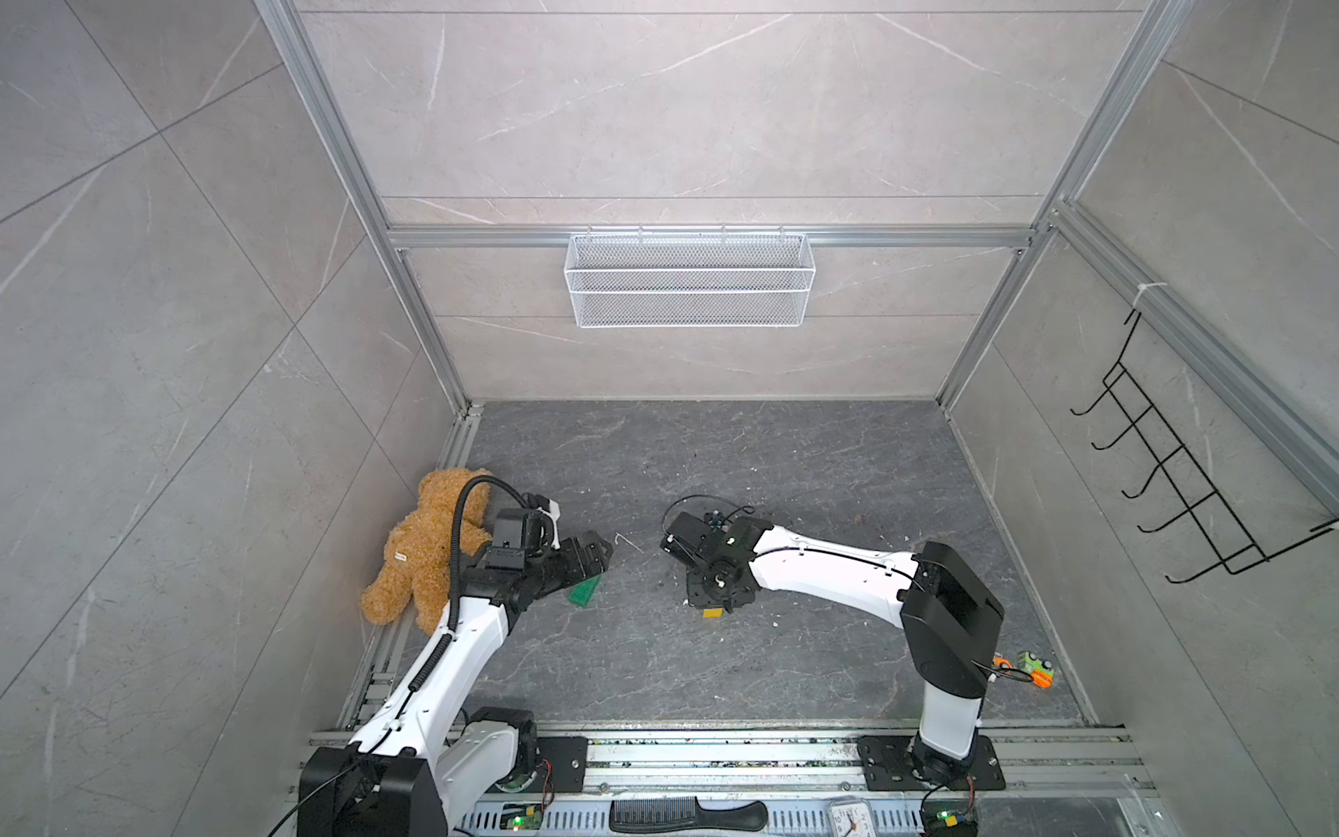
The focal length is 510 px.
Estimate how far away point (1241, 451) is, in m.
0.63
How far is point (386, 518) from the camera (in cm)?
93.5
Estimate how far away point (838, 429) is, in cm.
118.8
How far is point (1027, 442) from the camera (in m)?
1.01
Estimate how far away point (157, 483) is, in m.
0.55
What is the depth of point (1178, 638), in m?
0.70
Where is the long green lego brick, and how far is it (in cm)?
(581, 593), 90.6 cm
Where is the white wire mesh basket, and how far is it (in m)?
(608, 289), 0.956 m
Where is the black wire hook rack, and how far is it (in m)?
(1232, 552), 0.594 m
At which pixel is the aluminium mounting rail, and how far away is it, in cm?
(1070, 762), 76.6 cm
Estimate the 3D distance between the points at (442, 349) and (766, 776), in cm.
103.1
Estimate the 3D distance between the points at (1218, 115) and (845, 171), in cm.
46.1
